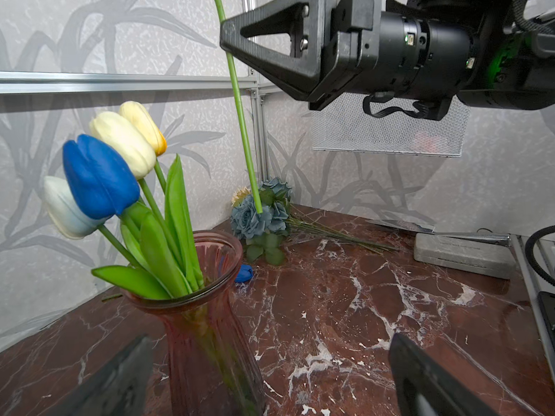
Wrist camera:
Q: Up or down from the gripper's aim in the wrist cam: how far to the vase located at (215,378) (inches)? A rough figure will do.
A: 5 inches down
Q: The gripper needs to line up with the vase located at (215,378); what side-to-side move does that take (inches)? A rough figure will do.
A: 2 inches to the left
Q: In the image, to point at the blue tulip located at (103,186), up or down for the end effector?
A: up
Q: State whether the blue tulip located at (103,186) appears left or right of the gripper.
A: left
Q: teleop check: sideways distance from claw to the white tulip located at (75,225) (inches)? A rough figure will do.
A: 5 inches to the left
Q: How much reach is still needed along the approach axis to get level with the blue tulip located at (103,186) (inches)? A rough figure will do.
A: 2 inches
Q: How far forward must the end effector still travel before its fingertips draw level with the vase located at (215,378) (inches)? A rough figure will do.
A: 3 inches
